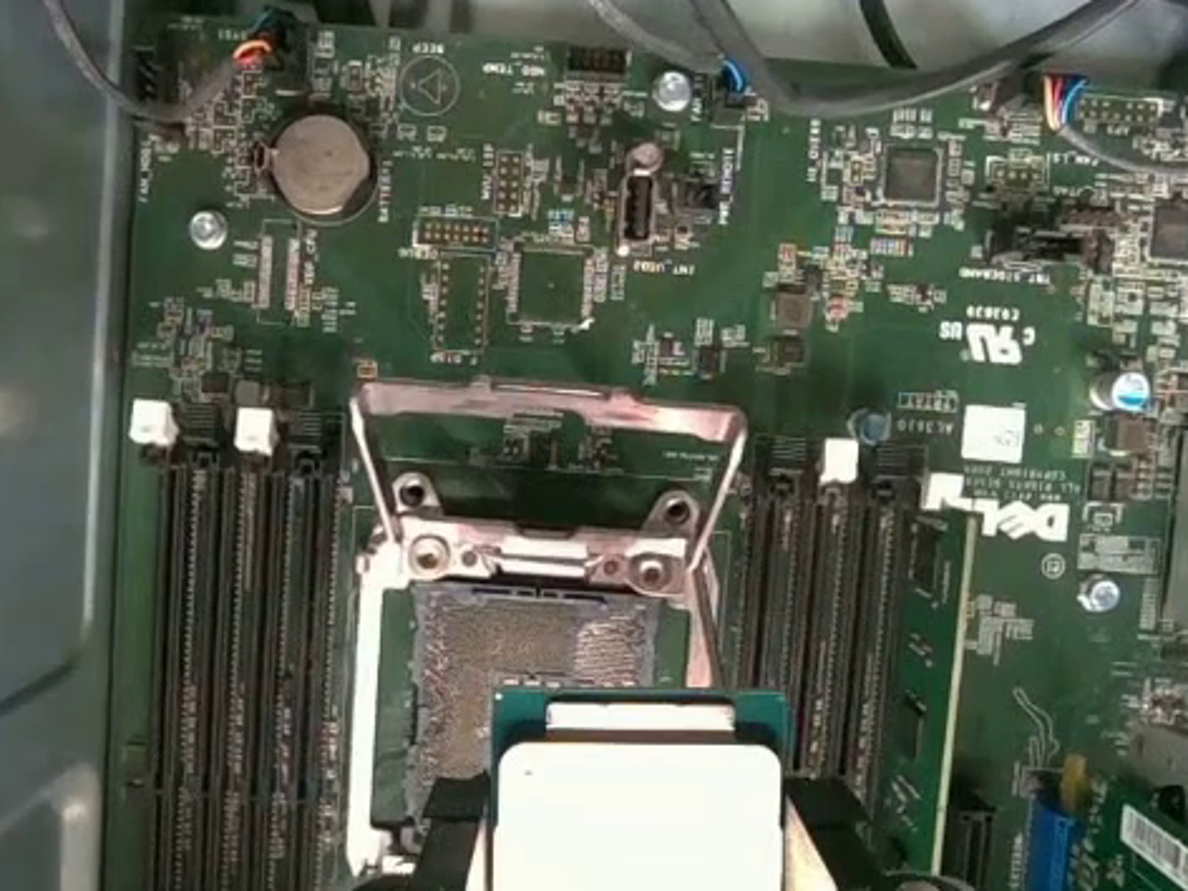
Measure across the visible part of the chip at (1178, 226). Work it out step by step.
True size ≈ 1.3 cm
Edge pixels: (1176, 259), (1181, 199)
Size in pixels = √((1181 - 1176)² + (259 - 199)²) = 60 px
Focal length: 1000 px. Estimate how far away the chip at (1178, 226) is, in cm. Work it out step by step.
Depth = focal length × true size / size in pixels = 1000 × 1.3 / 60 = 21.7 cm
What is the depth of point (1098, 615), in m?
0.218
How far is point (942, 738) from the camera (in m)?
0.186
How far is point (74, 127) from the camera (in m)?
0.190
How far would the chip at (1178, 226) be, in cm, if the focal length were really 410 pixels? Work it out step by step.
Depth = focal length × true size / size in pixels = 410 × 1.3 / 60 = 8.9 cm
